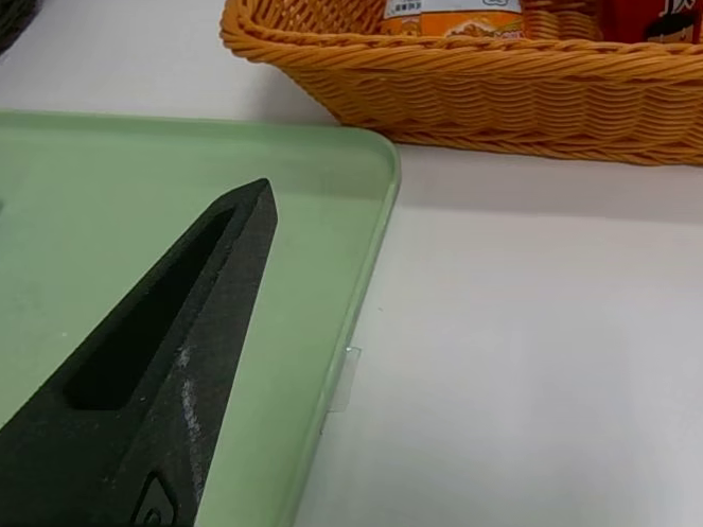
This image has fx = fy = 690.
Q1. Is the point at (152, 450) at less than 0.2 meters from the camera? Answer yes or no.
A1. yes

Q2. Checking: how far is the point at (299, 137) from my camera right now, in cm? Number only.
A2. 38.7

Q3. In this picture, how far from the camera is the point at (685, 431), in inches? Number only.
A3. 9.9

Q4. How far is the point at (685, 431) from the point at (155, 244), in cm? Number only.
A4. 26.3

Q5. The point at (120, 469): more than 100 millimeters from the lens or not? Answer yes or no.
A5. no

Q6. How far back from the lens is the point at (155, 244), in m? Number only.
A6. 0.366

